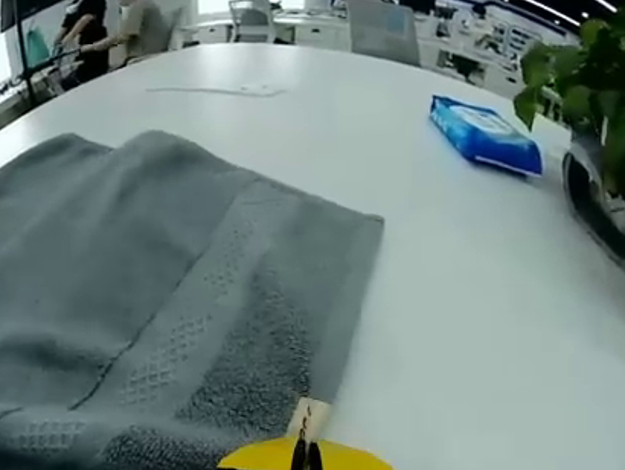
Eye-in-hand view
[request] What depth would a depth sensor at the camera report for the table at x=517, y=341?
[reply] about 146 millimeters
[request] What depth would a depth sensor at the camera report for the blue packet at x=487, y=135?
[reply] about 316 millimeters
[request] What depth would a depth sensor at the camera report for the small cream label at x=313, y=417?
[reply] about 111 millimeters
